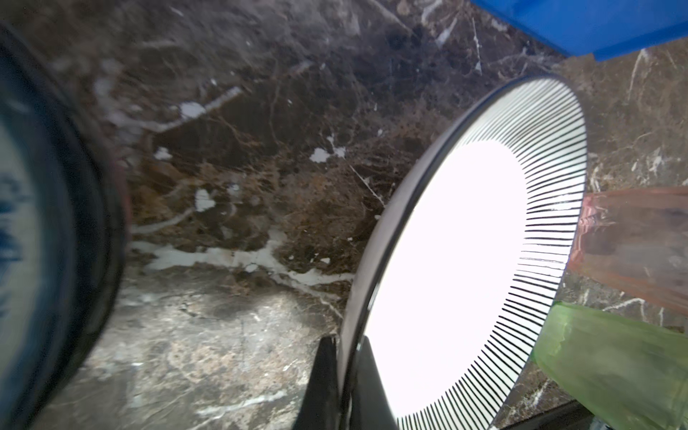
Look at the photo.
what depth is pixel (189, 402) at 12.9 cm
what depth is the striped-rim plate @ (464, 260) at 15.7 cm
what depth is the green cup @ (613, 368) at 16.2 cm
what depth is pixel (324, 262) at 14.6 cm
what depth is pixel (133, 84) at 10.4 cm
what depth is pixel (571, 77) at 20.5 cm
